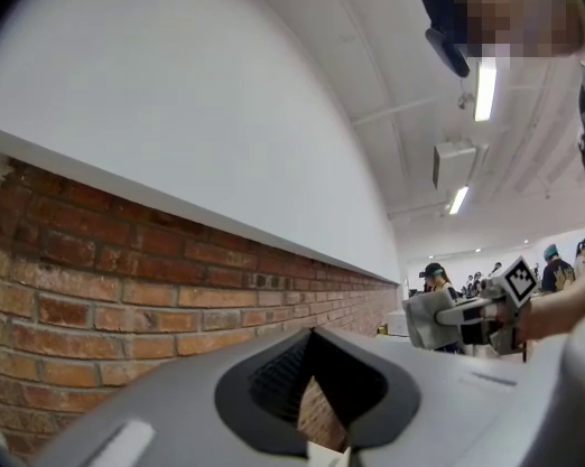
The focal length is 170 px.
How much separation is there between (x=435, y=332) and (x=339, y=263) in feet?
1.979

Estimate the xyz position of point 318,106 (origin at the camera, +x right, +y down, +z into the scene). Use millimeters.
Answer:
(151, -798, 928)

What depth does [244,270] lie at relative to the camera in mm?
507

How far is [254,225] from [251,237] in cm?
9.9

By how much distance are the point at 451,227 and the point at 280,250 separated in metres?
4.901

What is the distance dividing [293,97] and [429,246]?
15.486 feet

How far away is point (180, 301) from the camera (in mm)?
343

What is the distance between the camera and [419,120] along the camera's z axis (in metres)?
1.611

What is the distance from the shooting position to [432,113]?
1.462 metres

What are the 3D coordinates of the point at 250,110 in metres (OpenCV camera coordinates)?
(-0.124, -0.355, 0.430)

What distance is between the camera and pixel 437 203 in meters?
2.609

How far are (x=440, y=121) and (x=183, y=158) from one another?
2.760 m

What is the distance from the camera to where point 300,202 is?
0.556 m

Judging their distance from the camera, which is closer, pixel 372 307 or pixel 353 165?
pixel 353 165

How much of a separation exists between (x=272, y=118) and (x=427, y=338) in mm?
714

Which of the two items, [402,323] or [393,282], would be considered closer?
[402,323]

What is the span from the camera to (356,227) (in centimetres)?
105.0

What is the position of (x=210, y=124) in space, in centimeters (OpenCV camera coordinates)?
(-17.9, -23.6, 32.0)

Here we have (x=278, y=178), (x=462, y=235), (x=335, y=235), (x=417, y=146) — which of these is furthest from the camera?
(x=462, y=235)

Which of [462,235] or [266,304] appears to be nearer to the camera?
[266,304]

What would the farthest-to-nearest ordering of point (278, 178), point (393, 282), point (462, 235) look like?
point (462, 235)
point (393, 282)
point (278, 178)

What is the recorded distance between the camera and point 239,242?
1.674 ft

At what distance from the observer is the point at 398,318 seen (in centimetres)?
149.0
